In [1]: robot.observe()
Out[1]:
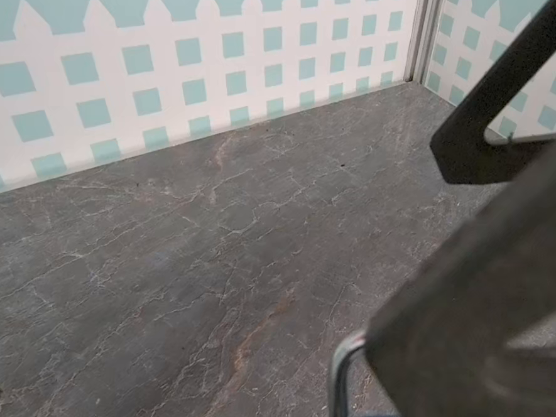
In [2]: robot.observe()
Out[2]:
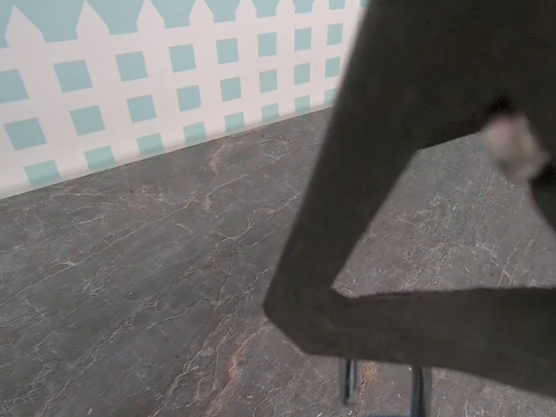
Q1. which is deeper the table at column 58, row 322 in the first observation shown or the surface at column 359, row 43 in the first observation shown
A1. surface at column 359, row 43 in the first observation shown

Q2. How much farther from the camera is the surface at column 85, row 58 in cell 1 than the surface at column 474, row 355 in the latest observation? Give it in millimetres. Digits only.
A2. 473

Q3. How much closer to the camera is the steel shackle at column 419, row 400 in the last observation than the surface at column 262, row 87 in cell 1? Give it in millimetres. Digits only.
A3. 573

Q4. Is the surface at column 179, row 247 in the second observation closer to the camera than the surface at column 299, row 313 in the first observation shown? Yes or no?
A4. no

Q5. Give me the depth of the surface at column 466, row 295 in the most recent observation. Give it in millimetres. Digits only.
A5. 64

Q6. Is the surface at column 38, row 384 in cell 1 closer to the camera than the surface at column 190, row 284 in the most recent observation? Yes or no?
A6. yes

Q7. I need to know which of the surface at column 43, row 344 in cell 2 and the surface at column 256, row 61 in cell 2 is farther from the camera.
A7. surface at column 256, row 61 in cell 2

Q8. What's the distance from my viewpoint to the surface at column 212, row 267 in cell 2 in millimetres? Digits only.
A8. 439

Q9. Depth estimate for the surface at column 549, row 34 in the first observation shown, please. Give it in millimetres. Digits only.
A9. 96

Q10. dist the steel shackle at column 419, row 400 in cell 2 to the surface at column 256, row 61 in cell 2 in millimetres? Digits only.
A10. 596

